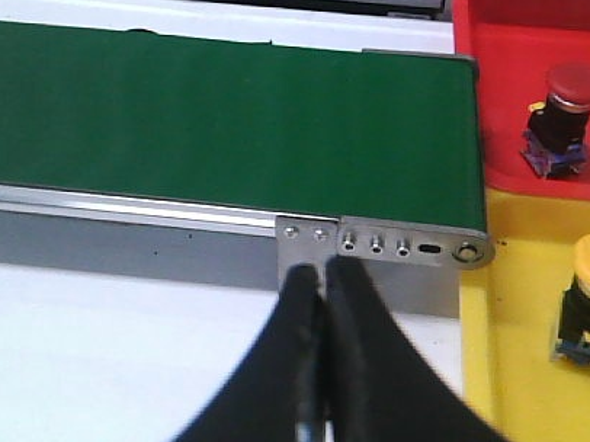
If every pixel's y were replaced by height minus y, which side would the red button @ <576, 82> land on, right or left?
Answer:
right
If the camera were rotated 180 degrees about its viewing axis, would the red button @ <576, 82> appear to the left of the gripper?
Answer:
yes
